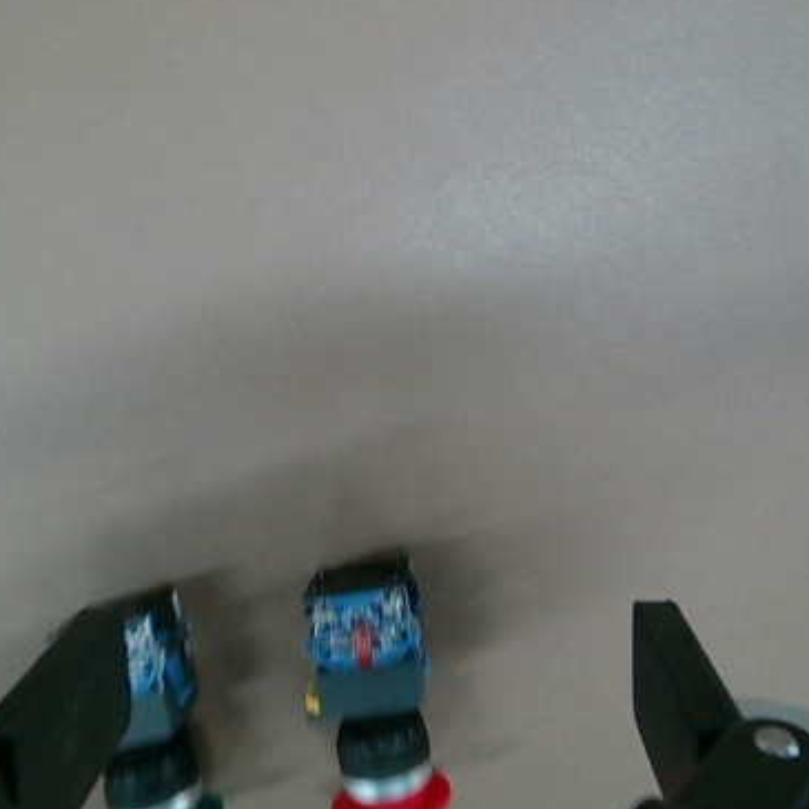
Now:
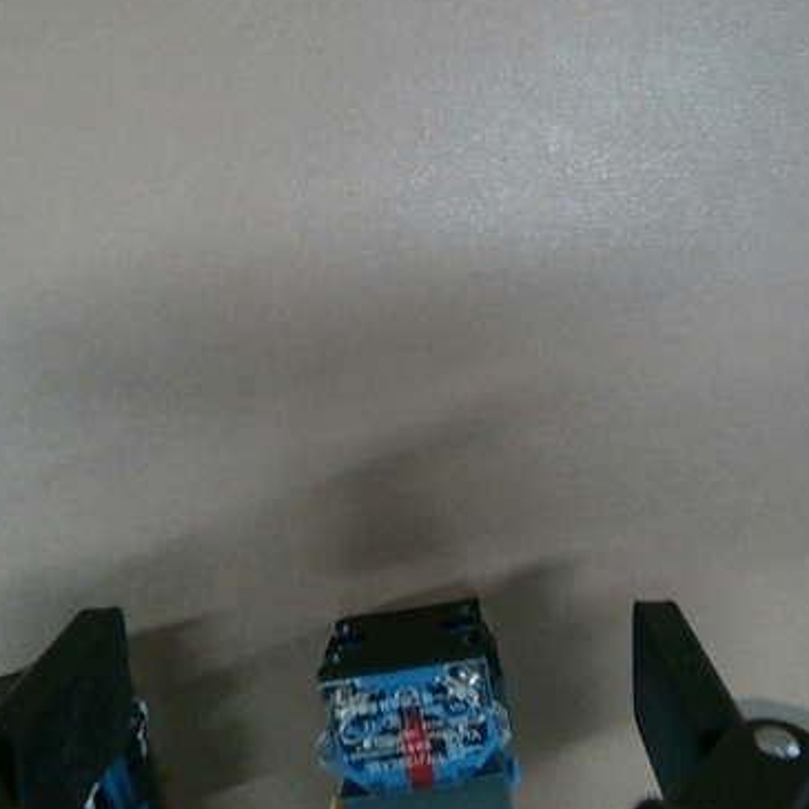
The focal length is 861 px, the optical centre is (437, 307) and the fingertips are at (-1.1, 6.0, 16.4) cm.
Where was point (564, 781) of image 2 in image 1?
[463, 676]
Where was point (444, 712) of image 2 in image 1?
[380, 622]
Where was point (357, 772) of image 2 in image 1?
[326, 660]
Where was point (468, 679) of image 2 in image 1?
[395, 600]
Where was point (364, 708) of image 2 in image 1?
[330, 618]
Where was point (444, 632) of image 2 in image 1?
[384, 576]
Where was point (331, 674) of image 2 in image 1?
[311, 597]
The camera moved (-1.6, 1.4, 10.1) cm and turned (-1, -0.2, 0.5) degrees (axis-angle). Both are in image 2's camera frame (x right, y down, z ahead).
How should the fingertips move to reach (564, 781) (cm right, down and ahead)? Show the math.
In image 1: (463, 676)
Lens distortion: small
Corrected for the turn = (463, 676) rotated by (1, 0.2, -0.5) degrees = (469, 658)
Parallax in y = 658 - 781 = -123 px
Pixels from centre = 658 - 307 = 351 px
Depth = (focal length * move down - pixels from centre * move ahead) / parallax = (861 * 1.4 - 351 * 10.1) / (-123) = (1205.4 - 3545.1) / (-123) = -2339.7 / (-123) = 19.0 cm
Right of the camera = (x - centre x) * depth / focal length = (564 - 437) * 19.0 / 861 = 2.8 cm
Down from the camera = (y - centre y) * depth / focal length = (781 - 307) * 19.0 / 861 = 10.5 cm
From the fingertips = (right, down, depth) - fingertips = (2.8, 10.5, 19.0) - (-1.1, 6.0, 16.4) = (3.9, 4.5, 2.6) cm
If I closed now, would that point be between the fingertips? no
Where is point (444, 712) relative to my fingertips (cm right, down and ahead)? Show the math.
In image 1: (380, 622)
Lens distortion: small
Corrected for the turn = (380, 622) rotated by (1, 0.2, -0.5) degrees = (386, 605)
Parallax in y = 605 - 712 = -107 px
Pixels from centre = 605 - 307 = 298 px
Depth = (focal length * move down - pixels from centre * move ahead) / parallax = (861 * 1.4 - 298 * 10.1) / (-107) = (1205.4 - 3009.8) / (-107) = -1804.4 / (-107) = 16.9 cm
Right of the camera = (x - centre x) * depth / focal length = (444 - 437) * 16.9 / 861 = 0.1 cm
Down from the camera = (y - centre y) * depth / focal length = (712 - 307) * 16.9 / 861 = 7.9 cm
From the fingertips = (right, down, depth) - fingertips = (0.1, 7.9, 16.9) - (-1.1, 6.0, 16.4) = (1.2, 1.9, 0.5) cm
If I closed now, would that point be between the fingertips? no
